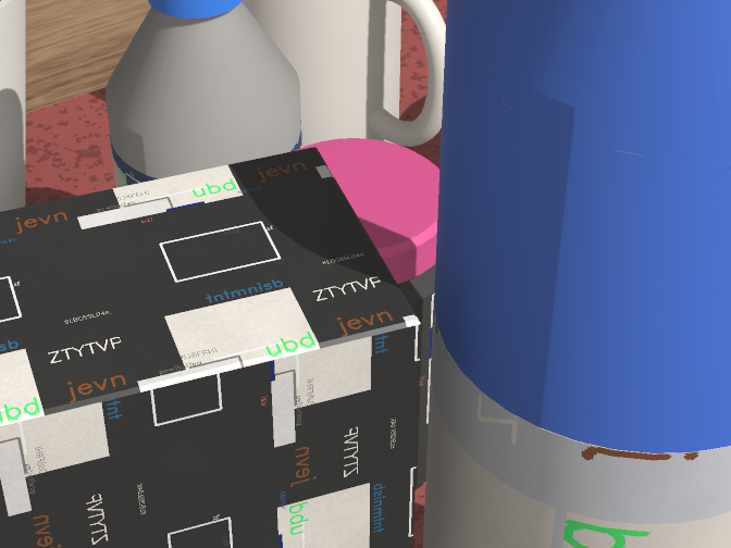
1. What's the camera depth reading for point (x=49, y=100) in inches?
76.0 inches
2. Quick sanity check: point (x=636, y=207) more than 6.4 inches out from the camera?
Yes
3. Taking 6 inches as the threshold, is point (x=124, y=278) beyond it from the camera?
Yes
